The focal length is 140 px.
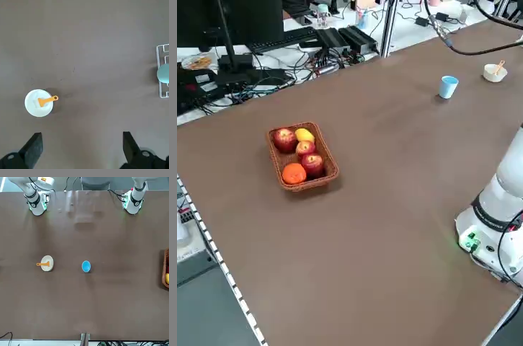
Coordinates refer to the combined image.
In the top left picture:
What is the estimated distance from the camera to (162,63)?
1.899 feet

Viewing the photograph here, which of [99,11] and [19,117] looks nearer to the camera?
[99,11]

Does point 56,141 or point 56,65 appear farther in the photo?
point 56,141

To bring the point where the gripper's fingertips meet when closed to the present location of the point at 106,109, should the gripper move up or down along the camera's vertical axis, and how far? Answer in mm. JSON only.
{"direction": "down", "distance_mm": 60}

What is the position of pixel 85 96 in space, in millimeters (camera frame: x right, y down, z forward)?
(8, 55, 615)

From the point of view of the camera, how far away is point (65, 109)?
627 millimetres

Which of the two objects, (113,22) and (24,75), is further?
(24,75)

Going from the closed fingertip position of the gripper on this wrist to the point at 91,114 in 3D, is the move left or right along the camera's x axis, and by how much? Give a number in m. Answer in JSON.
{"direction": "right", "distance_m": 0.034}

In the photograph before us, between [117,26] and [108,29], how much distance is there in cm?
3.7

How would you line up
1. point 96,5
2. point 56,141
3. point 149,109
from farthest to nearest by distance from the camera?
point 56,141 > point 149,109 > point 96,5

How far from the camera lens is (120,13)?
56.2cm

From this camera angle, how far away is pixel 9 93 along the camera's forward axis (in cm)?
62.9

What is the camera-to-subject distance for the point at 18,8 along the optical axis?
1.907 ft

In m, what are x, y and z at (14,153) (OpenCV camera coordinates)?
(-0.052, 0.051, 0.103)

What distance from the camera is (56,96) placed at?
1.858 ft

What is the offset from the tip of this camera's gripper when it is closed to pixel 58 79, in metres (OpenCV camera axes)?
(-0.113, -0.076, 0.456)

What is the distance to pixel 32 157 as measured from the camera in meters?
0.119

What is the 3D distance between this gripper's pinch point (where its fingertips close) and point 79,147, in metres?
0.550

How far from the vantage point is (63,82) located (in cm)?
61.2

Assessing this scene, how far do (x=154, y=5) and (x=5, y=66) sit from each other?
68.8cm

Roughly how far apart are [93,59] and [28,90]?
1.055 feet

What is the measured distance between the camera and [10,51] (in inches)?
23.84

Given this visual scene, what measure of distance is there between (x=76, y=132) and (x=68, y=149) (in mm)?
93

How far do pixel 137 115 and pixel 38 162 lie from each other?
0.524 meters

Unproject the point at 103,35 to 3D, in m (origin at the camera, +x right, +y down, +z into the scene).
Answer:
(0.084, -0.208, 0.577)

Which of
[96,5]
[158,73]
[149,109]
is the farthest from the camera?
[149,109]

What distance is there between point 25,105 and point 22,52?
0.228 metres
